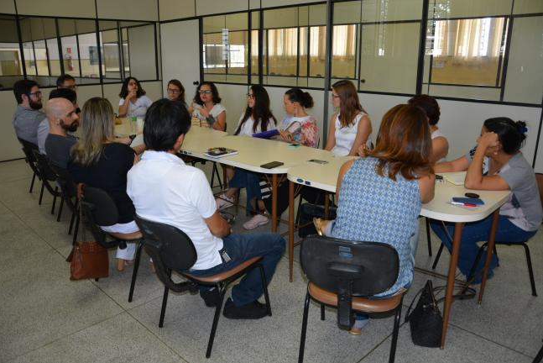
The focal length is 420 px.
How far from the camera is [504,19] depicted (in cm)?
417

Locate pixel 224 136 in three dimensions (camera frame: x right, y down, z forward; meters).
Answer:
(-0.46, -0.44, 4.15)

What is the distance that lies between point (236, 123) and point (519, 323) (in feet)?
17.5

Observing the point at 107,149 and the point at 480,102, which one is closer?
the point at 107,149

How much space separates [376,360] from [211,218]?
1.11m

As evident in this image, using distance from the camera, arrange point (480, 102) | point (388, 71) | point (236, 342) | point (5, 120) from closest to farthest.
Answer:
point (236, 342)
point (480, 102)
point (388, 71)
point (5, 120)

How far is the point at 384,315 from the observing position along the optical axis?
1.99 meters

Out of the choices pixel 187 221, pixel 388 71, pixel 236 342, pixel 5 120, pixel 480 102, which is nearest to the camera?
pixel 187 221

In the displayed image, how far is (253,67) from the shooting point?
21.9 feet

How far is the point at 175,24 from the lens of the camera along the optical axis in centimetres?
768

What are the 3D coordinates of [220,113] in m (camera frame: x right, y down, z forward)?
(-0.58, -0.77, 4.82)

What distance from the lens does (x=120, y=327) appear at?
2433mm

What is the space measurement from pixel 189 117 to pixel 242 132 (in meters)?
2.39

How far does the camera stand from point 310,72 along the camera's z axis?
6165 mm

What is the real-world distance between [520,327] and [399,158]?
4.72 feet

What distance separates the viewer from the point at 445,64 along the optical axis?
467cm

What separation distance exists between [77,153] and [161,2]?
6.09 metres

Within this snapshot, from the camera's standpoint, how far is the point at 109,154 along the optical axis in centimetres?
260

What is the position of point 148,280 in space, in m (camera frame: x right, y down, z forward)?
(-0.86, 0.69, 2.96)

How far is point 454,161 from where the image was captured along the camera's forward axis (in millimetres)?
2792

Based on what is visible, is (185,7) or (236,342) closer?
(236,342)

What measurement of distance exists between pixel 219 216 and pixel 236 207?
2197 mm
